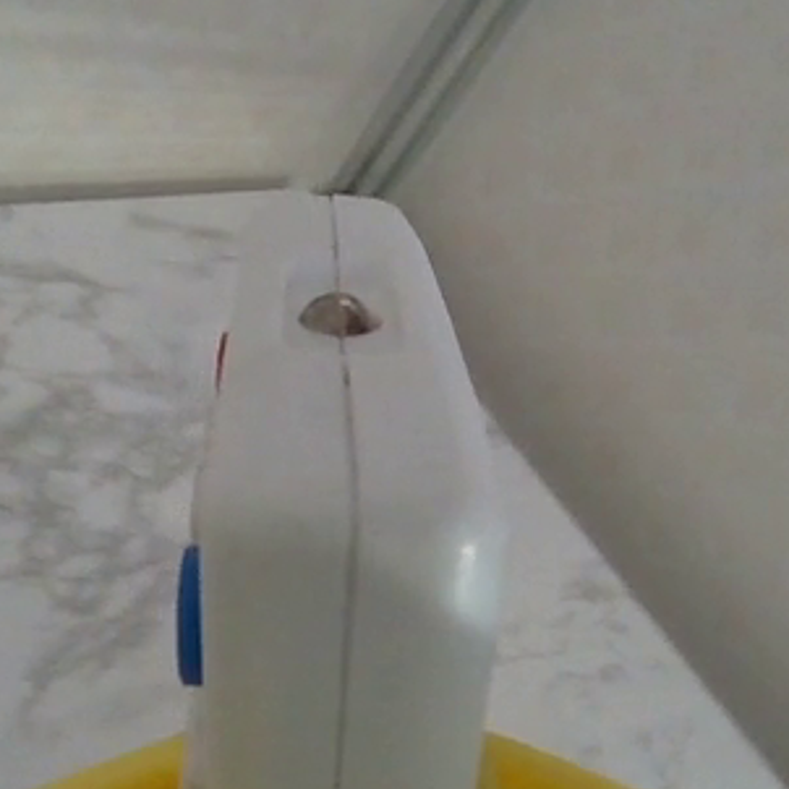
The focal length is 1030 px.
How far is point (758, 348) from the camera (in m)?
0.628
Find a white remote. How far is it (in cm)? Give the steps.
Position in the image: (348, 534)
Edge pixels: (203, 645), (493, 654)
Size in the image = √((493 − 203)² + (654 − 645)²) = 290 px
Physical size ≈ 1.5 cm
Depth = focal length × physical size / size in the image = 1030 × 1.5 / 290 = 5.3 cm
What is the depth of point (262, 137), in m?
0.692
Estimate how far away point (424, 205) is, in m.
0.776
